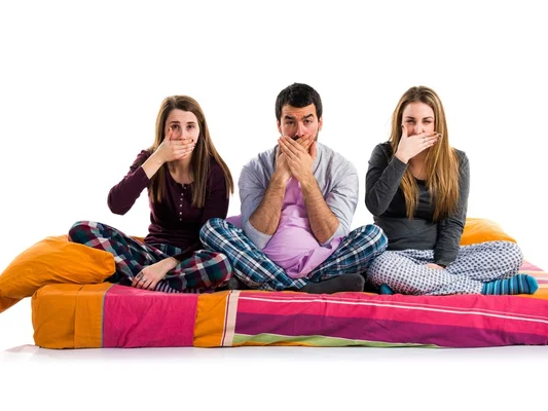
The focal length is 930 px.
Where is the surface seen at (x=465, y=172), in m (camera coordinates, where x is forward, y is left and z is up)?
(4.60, -0.95, 0.17)

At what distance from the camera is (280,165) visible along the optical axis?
443cm

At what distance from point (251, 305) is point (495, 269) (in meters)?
1.17

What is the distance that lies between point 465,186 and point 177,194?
1420 mm

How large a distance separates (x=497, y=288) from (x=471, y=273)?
5.9 inches

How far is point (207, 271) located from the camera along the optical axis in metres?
4.18

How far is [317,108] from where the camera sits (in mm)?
4483

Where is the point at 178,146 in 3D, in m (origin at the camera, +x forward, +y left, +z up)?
(4.45, 0.46, 0.28)

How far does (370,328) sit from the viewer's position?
155 inches

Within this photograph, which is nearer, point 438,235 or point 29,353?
point 29,353

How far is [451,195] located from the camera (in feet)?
14.9

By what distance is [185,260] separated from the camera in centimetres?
427

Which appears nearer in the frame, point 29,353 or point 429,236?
point 29,353

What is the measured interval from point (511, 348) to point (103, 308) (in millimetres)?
1726

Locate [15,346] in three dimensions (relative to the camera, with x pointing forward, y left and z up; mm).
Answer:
(3986, 1102, -604)

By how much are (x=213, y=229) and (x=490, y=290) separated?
4.25 ft

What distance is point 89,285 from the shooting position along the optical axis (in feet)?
13.7

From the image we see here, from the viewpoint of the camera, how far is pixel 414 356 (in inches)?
150

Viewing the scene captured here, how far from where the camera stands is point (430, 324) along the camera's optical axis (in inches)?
155

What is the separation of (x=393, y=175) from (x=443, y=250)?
0.44 metres
